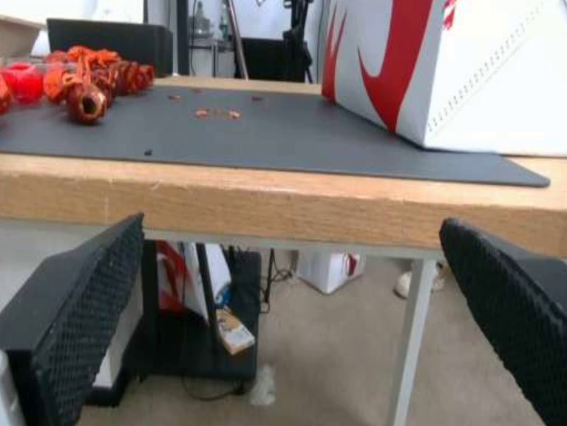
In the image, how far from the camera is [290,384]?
46.73 inches

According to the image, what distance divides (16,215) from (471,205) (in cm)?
25.2

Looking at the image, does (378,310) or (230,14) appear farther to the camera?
(230,14)

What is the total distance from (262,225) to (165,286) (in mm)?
1167

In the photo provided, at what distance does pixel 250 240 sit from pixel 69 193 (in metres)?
0.10

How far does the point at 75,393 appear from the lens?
0.08m

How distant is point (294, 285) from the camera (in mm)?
1671

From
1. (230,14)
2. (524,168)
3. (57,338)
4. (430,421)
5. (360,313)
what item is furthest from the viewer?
(230,14)

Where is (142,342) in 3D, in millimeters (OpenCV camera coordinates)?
(-479, 330, 1184)

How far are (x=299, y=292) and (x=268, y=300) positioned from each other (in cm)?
16.1

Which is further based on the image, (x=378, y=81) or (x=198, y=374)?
(x=198, y=374)

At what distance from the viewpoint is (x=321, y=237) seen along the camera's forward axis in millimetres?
198

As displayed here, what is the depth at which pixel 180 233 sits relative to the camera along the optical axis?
20.0 cm

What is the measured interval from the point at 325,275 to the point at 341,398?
517 mm

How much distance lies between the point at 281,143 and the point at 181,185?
105 mm

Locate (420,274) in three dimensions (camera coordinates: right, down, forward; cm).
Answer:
(32.7, 11.0, 88.2)

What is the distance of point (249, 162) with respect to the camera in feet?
0.75

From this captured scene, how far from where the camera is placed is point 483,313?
10.0 centimetres

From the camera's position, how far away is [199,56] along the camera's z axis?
1.83m

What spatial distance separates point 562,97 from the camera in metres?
0.29

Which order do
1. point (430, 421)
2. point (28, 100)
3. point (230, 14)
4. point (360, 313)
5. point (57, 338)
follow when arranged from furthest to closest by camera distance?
point (230, 14) → point (360, 313) → point (430, 421) → point (28, 100) → point (57, 338)

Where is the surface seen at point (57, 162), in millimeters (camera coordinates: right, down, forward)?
(-137, -23, 207)
